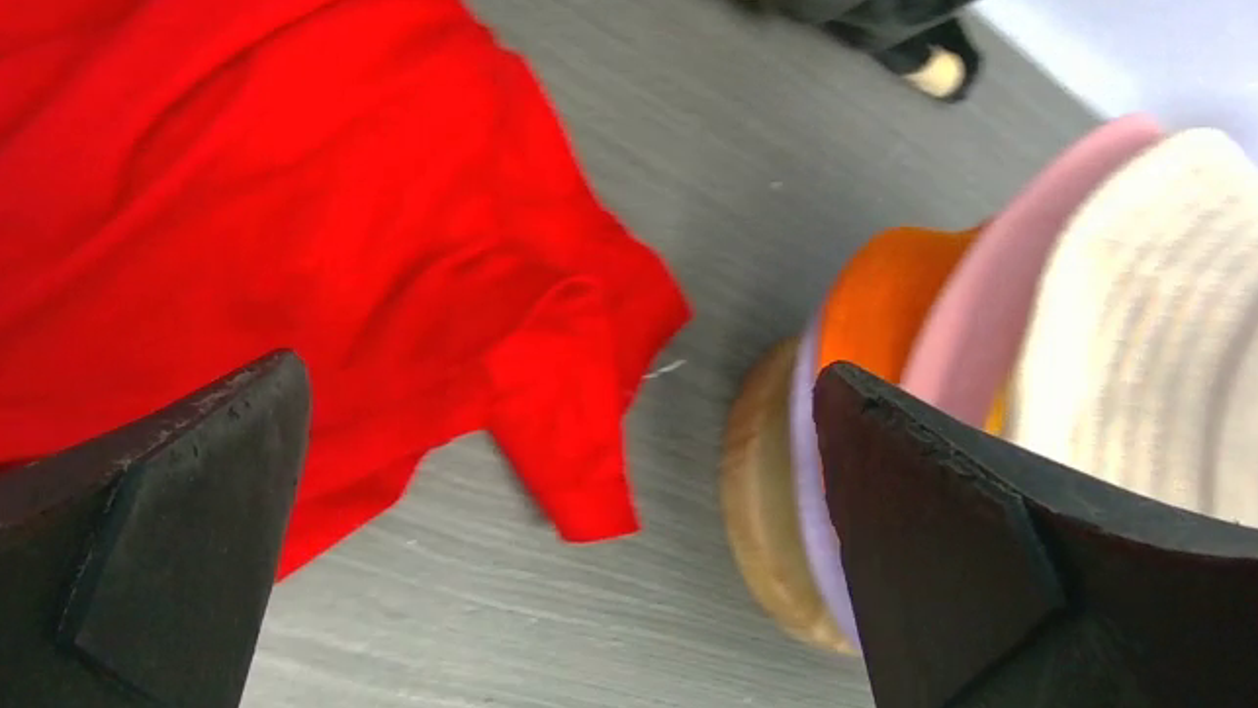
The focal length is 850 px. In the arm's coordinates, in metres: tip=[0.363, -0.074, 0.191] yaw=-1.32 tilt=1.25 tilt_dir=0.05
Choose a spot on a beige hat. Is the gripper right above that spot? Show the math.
Beige hat: at (1208, 372)
Spot straight below the gripper: (334, 452)
Offset right in the image ≈ 0.177 m
Offset up in the image ≈ 0.015 m
Image right, in the arm's axes = (cos(yaw), sin(yaw)) = (cos(-1.32), sin(-1.32)) = (0.248, -0.969)
Image up, in the arm's axes = (-sin(yaw), cos(yaw)) = (0.969, 0.248)
Move = offset right · image right + offset up · image up = 0.177 · (0.248, -0.969) + 0.015 · (0.969, 0.248) = (0.058, -0.168) m
Goal = tip + move = (0.363, -0.074) + (0.058, -0.168) = (0.421, -0.242) m
Length of the move = √(0.058² + (-0.168)²) = 0.178 m
Lined up (within 0.02 m)? 0.178 ≥ 0.02, so no
